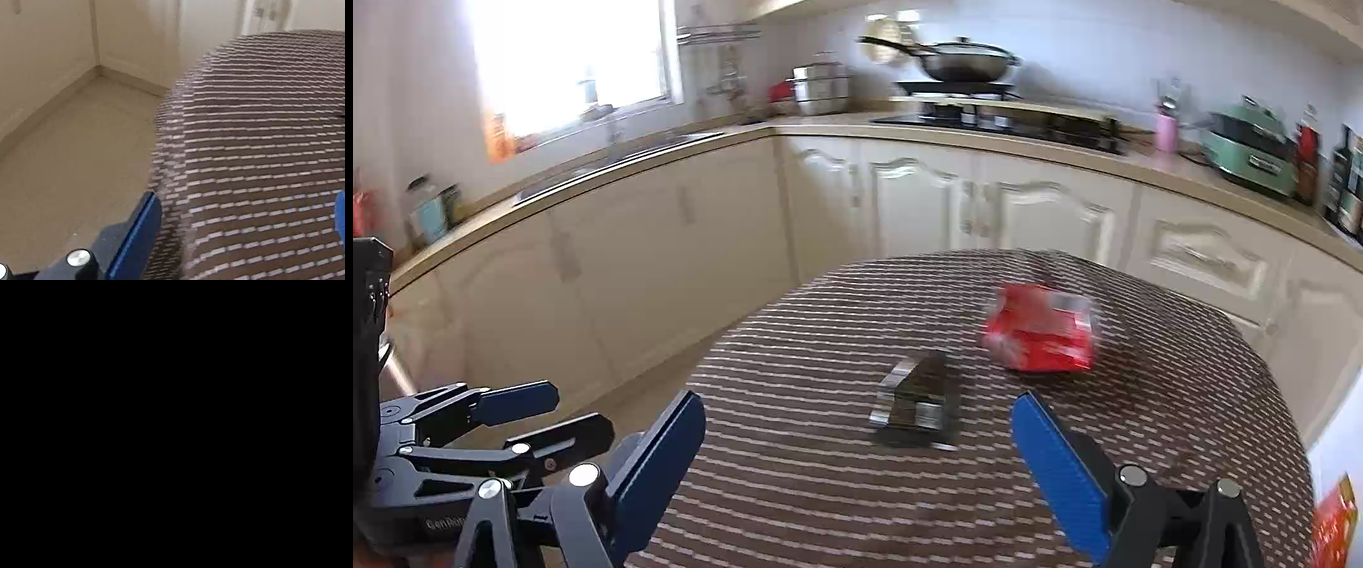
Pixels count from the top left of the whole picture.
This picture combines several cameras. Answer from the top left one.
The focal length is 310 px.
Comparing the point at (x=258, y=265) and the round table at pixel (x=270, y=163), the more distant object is the round table at pixel (x=270, y=163).
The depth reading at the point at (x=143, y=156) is 1.232 meters.
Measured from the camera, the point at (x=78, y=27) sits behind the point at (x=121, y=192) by 0.221 meters.
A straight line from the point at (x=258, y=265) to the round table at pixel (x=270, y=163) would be 0.098 meters long.
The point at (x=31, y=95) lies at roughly 1.248 meters from the camera.
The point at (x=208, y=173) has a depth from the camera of 0.255 meters.
